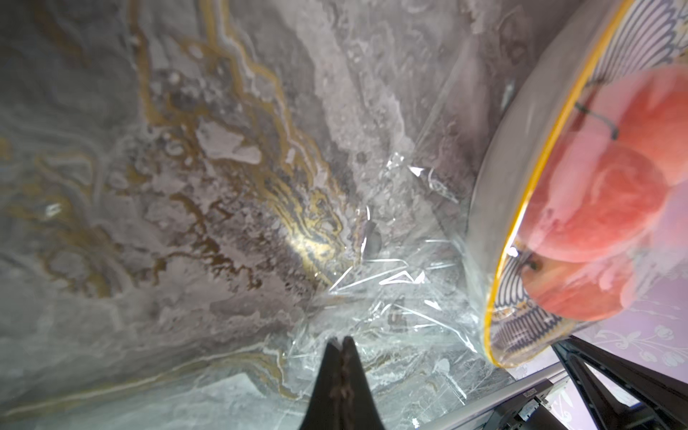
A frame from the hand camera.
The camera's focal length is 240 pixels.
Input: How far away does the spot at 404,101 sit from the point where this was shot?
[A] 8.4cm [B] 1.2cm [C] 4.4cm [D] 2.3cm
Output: [A]
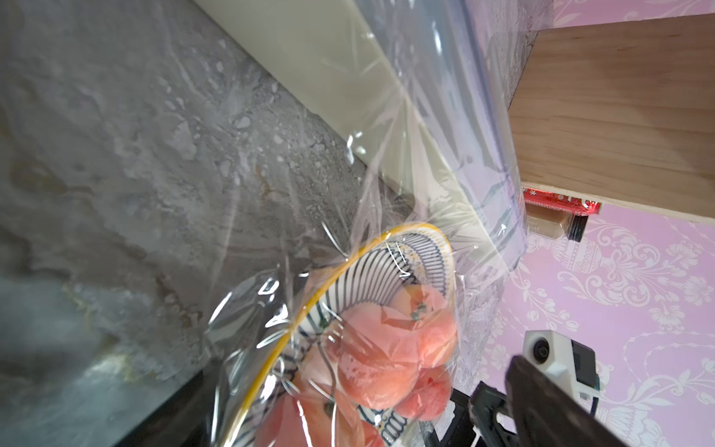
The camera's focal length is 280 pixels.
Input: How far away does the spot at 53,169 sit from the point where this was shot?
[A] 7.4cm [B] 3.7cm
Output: [A]
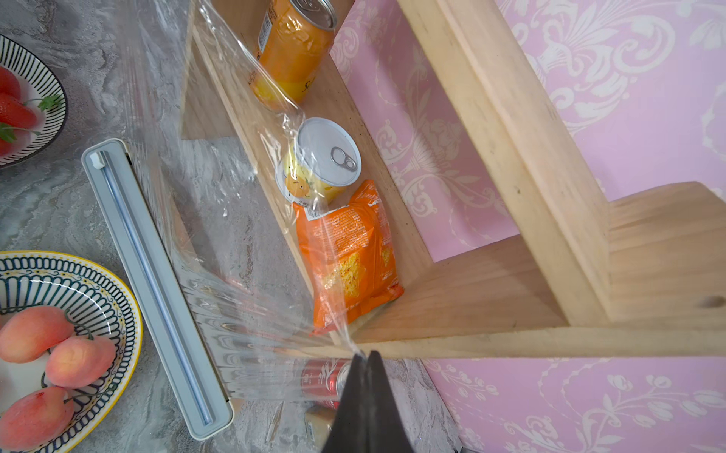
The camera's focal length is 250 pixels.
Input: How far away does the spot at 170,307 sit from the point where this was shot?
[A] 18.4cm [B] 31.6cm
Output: [B]
